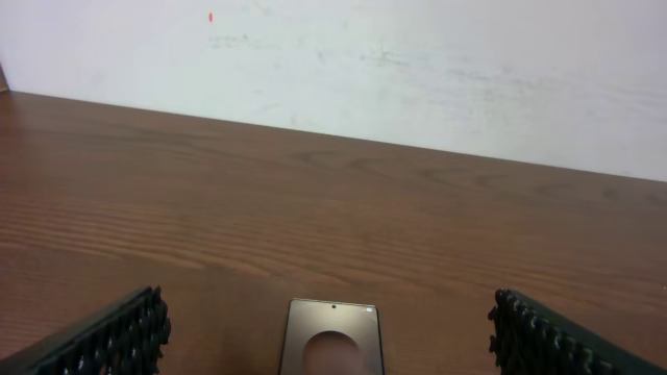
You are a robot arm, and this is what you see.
Prompt: lateral delta fingertips to the phone
Response: 0.3 centimetres to the left

Prompt: If the hand keeps moving straight where it points, how far until the fingertips are level with the phone?
Response: 11.3 centimetres

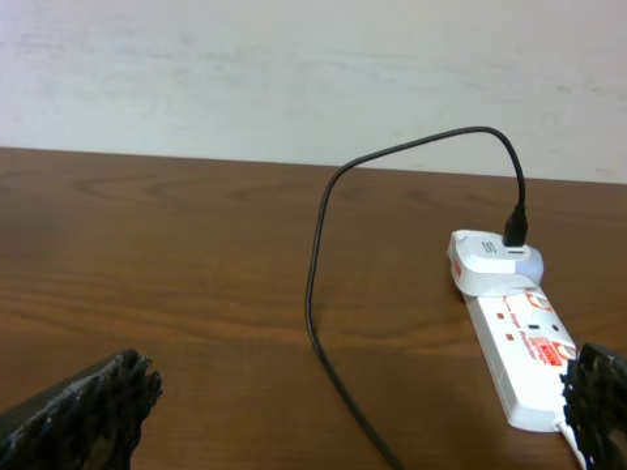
Prompt: lateral delta fingertips to the white power strip
Response: 12.4 centimetres to the right

Prompt: If the hand keeps moving straight where it points, how far until the fingertips are level with the white power strip?
Response: 16.7 centimetres

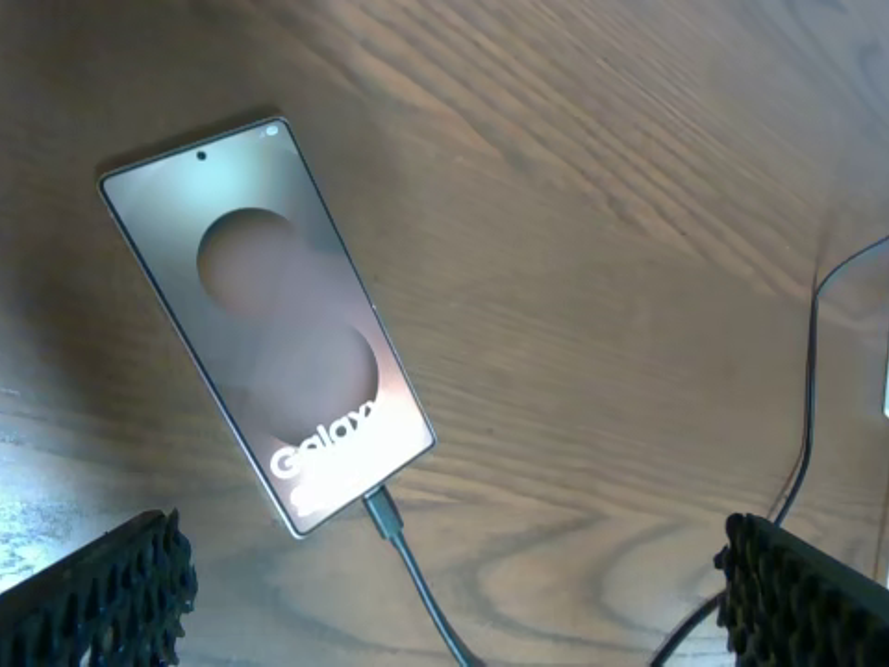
Prompt: lateral delta fingertips to the phone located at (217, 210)
Response: 9.9 centimetres to the left

Prompt: If the hand keeps moving straight where it points, how far until the fingertips are level with the phone?
Response: 16.4 centimetres

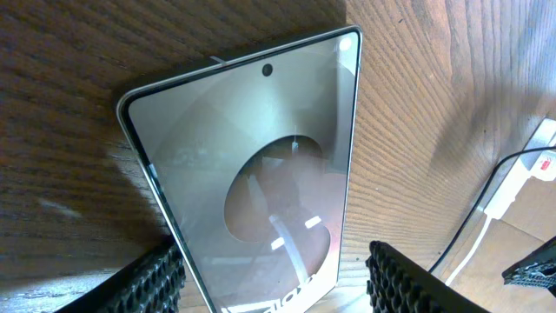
Prompt: lateral delta fingertips to the phone
Response: 1.1 centimetres to the left

